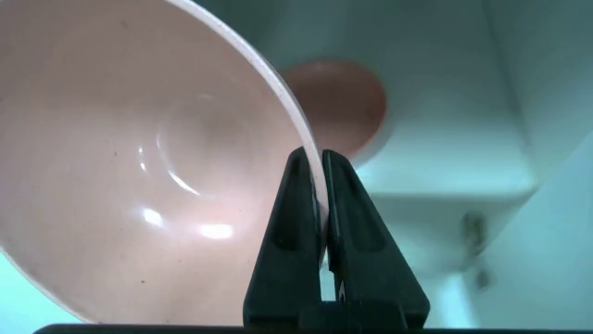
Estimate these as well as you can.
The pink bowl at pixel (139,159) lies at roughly 18 centimeters from the camera.
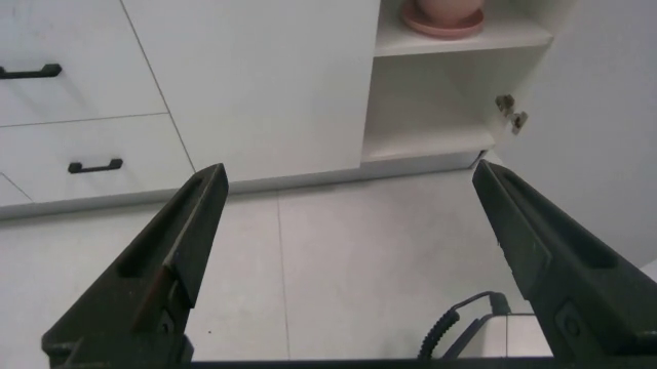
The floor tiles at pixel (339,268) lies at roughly 78 centimeters from the camera.
